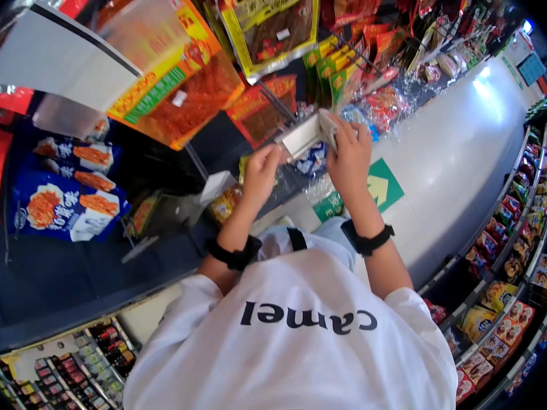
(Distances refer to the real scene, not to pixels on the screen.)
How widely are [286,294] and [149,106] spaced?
0.289 m

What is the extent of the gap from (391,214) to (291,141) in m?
1.123

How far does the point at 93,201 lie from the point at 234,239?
0.242m

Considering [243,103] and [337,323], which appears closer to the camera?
[337,323]

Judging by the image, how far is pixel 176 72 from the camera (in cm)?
19.4

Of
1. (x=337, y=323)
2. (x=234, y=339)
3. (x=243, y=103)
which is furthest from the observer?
(x=243, y=103)

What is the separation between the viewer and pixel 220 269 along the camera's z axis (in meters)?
0.327

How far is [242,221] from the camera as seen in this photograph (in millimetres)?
328

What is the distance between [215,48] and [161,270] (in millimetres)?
746

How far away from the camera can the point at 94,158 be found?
25.1 cm

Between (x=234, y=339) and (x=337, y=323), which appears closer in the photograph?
(x=234, y=339)

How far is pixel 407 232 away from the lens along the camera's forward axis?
1139 millimetres

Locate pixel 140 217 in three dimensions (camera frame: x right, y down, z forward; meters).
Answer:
(-0.324, 0.032, 0.441)

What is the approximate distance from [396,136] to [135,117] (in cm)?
121.4

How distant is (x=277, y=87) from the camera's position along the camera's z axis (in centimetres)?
39.7

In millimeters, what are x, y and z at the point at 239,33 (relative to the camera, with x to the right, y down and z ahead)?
(-44, -239, 217)

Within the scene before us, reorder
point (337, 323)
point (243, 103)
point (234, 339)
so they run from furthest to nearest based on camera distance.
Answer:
point (243, 103) > point (337, 323) > point (234, 339)

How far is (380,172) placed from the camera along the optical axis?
1.237 metres

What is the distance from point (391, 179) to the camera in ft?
4.026

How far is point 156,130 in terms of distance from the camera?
251 millimetres

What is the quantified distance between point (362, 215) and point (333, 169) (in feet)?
0.287

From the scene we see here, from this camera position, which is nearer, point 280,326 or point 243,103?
point 280,326

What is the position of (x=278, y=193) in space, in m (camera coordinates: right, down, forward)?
(0.027, -0.064, 1.144)
